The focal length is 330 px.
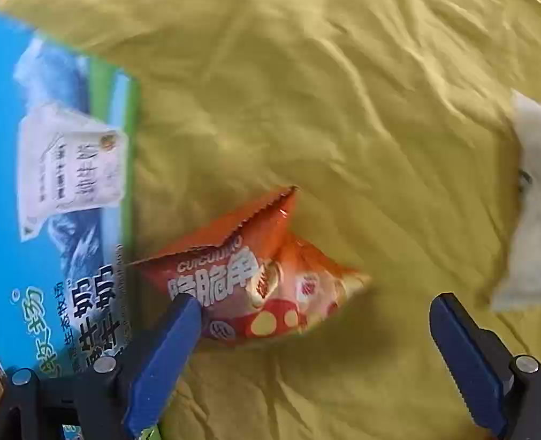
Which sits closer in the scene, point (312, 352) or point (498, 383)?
point (498, 383)

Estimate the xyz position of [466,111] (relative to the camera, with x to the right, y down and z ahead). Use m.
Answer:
(0.090, -0.050, 0.123)

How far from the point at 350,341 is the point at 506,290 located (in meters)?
0.09

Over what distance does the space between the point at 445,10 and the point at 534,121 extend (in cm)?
6.9

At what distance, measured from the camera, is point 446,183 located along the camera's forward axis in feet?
0.43

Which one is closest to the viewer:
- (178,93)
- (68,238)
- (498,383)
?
(498,383)

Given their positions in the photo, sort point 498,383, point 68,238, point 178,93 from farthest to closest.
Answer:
point 178,93
point 68,238
point 498,383

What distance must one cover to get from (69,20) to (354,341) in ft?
0.75

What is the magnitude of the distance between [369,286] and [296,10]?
0.433ft

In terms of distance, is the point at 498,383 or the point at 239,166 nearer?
the point at 498,383

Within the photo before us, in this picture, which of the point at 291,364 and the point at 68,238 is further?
the point at 291,364

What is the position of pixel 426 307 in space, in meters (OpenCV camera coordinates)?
(0.077, 0.045, 0.144)

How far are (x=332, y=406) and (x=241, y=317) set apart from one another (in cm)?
9.9

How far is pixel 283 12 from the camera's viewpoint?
0.400 ft

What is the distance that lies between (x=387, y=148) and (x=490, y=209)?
0.06 meters

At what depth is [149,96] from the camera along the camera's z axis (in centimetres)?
13.9

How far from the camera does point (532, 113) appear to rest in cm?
10.6

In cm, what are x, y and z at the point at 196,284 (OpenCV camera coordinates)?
(-2.8, 2.4, 11.9)

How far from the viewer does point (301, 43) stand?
4.90 inches

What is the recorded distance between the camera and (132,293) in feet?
0.51

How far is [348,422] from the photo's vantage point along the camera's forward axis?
0.16 m

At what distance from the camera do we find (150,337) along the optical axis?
0.288ft

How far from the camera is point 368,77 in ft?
0.41
